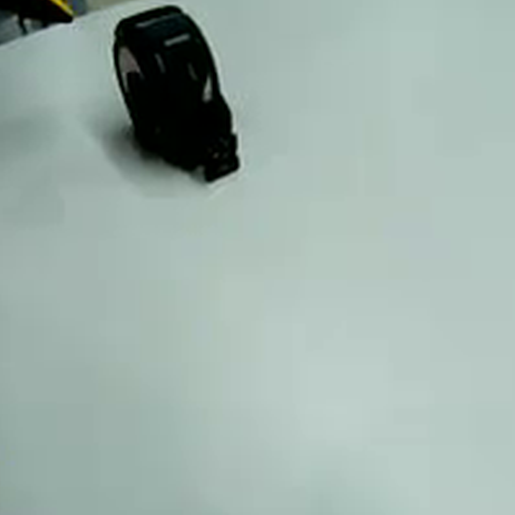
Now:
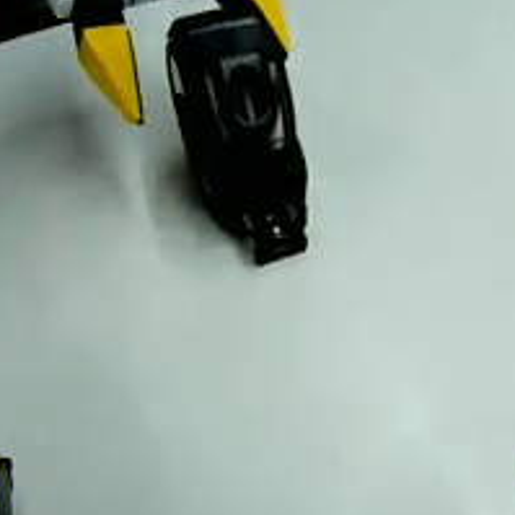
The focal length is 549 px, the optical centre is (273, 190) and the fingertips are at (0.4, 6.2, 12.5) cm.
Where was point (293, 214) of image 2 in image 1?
[226, 143]
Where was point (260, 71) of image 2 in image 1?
[193, 44]
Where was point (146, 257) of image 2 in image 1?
[105, 218]
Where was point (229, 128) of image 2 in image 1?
[176, 88]
